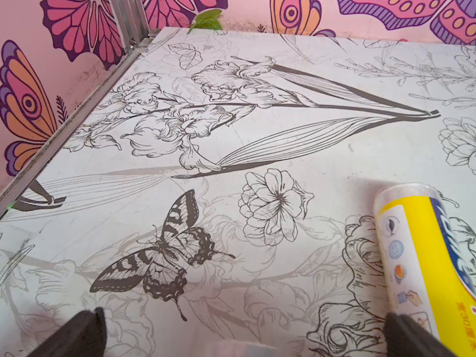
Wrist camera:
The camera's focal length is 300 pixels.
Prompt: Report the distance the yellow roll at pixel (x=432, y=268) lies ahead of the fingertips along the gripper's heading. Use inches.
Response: about 1.8 inches

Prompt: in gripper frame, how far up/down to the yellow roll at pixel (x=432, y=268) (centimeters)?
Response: 2.3 centimeters down

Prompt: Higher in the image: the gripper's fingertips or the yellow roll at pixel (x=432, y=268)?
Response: the yellow roll at pixel (x=432, y=268)

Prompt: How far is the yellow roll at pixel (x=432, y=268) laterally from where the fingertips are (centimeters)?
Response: 9.3 centimeters to the right

